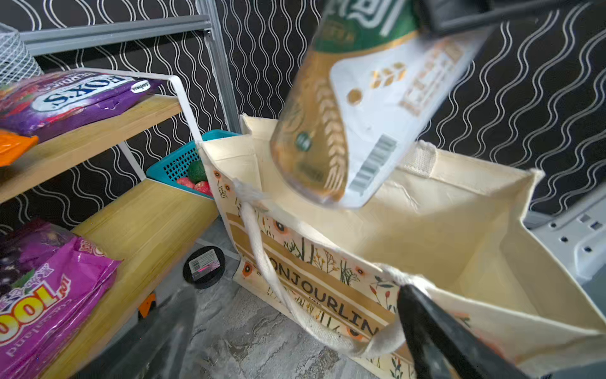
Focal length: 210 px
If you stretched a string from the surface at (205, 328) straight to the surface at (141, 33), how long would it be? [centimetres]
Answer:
Around 58.0 centimetres.
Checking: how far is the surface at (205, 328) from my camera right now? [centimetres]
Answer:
37.1 centimetres.
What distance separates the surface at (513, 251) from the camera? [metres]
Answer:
Estimated at 0.167 metres.
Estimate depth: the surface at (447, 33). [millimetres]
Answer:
The depth is 65 millimetres.
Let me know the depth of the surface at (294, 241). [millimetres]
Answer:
Depth: 201 millimetres.
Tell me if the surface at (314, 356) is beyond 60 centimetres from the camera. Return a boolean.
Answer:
false
